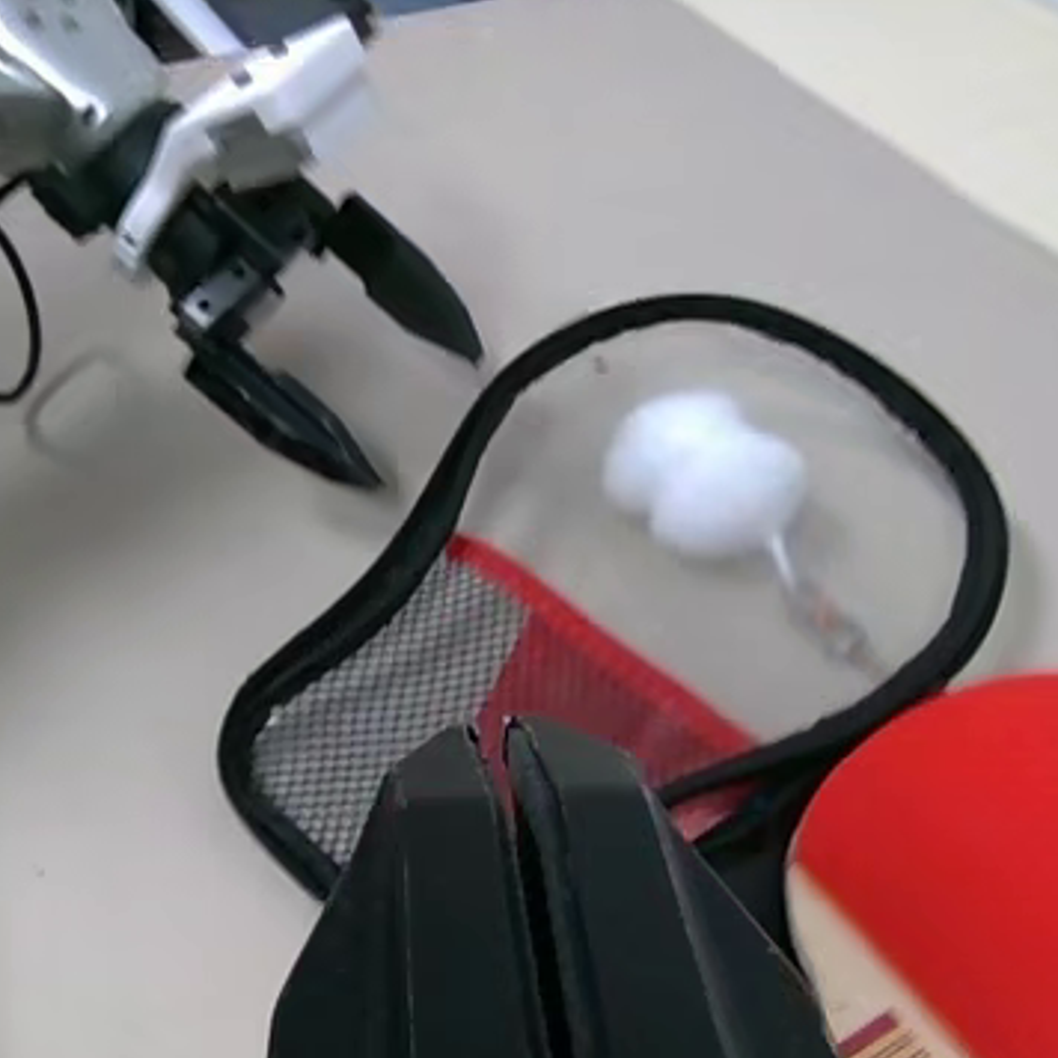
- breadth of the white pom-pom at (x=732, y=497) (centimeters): 4.3
